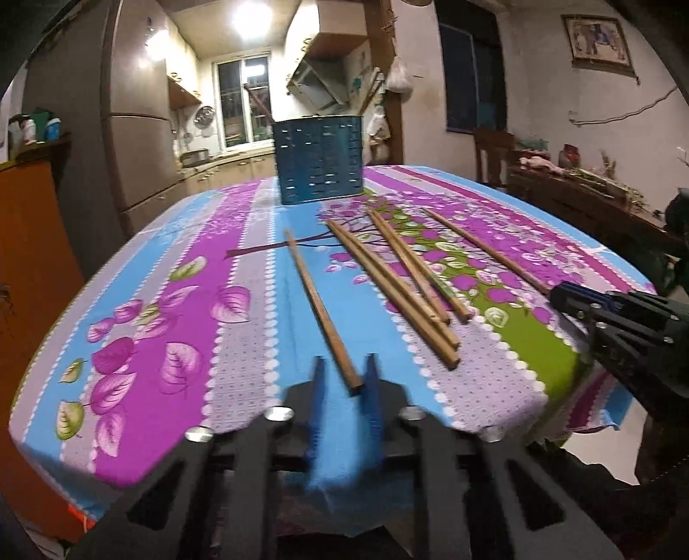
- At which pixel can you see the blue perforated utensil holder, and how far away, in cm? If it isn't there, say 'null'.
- x=317, y=160, 38.3 centimeters
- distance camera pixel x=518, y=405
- approximately 10.3 centimeters
